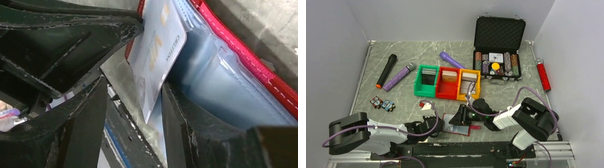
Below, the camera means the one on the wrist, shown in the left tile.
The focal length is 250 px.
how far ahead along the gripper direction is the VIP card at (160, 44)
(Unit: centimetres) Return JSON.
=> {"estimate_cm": 1.7}
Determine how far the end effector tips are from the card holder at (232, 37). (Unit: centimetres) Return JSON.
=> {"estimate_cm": 6.5}
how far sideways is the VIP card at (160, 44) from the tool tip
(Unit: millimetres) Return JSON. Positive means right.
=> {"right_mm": 16}
